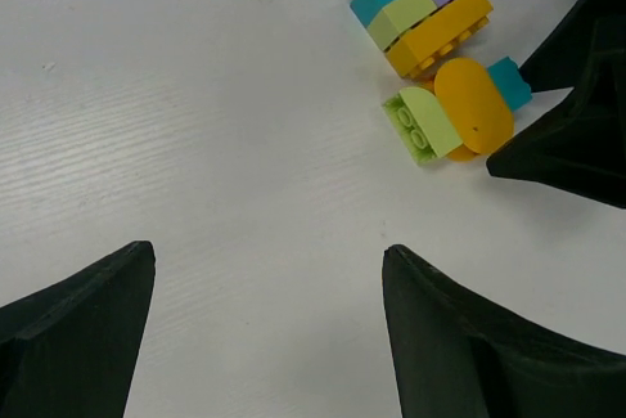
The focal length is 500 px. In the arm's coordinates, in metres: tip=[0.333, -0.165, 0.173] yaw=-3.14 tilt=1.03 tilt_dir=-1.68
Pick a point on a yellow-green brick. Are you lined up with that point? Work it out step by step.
Yellow-green brick: at (414, 5)
Spot straight below the gripper: (226, 261)
Gap right in the picture: about 0.107 m
Gap up in the picture: about 0.153 m
Picture right, in the arm's axes = (cos(yaw), sin(yaw)) = (cos(-3.14), sin(-3.14)) = (-1.000, -0.002)
Picture up, in the arm's axes = (-sin(yaw), cos(yaw)) = (0.002, -1.000)
Move = gap right * picture right + gap up * picture up = 0.107 * (-1.000, -0.002) + 0.153 * (0.002, -1.000) = (-0.107, -0.153) m
Target = tip + move = (0.333, -0.165) + (-0.107, -0.153) = (0.226, -0.318) m
Length of the move = sqrt((-0.107)^2 + (-0.153)^2) = 0.187 m
Lined up (within 0.02 m)? 0.187 >= 0.02, so no
